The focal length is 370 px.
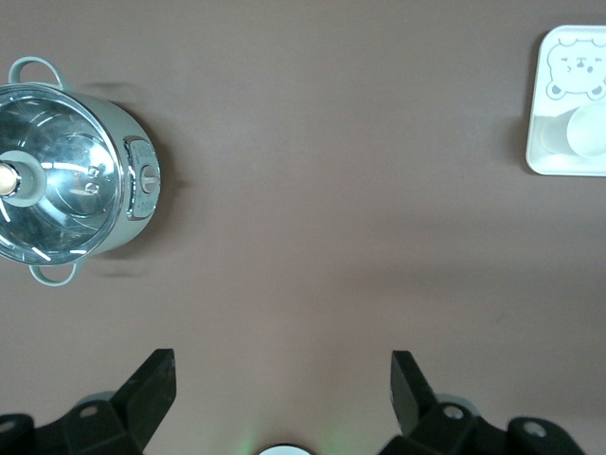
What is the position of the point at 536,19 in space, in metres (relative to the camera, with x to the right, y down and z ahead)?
(0.351, -0.323, 0.555)

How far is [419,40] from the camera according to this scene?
1.855 feet

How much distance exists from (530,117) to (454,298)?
0.318 metres

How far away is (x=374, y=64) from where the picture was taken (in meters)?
0.574

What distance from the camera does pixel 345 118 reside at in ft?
1.933

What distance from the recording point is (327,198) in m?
0.612

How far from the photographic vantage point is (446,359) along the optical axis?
653mm

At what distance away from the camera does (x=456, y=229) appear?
613mm

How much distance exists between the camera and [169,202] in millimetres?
622

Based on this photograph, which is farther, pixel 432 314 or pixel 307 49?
pixel 432 314

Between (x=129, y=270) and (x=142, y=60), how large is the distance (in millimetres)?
352

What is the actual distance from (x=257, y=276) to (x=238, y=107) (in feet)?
0.928

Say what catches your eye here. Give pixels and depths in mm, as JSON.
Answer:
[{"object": "tray", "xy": [550, 153], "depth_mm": 575}]

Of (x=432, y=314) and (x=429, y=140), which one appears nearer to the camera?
(x=429, y=140)

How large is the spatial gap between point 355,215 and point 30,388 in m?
0.689

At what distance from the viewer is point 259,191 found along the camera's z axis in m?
0.614

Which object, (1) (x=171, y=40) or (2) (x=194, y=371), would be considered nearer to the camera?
(1) (x=171, y=40)

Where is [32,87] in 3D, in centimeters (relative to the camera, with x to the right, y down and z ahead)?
(-35.3, -18.6, 47.0)
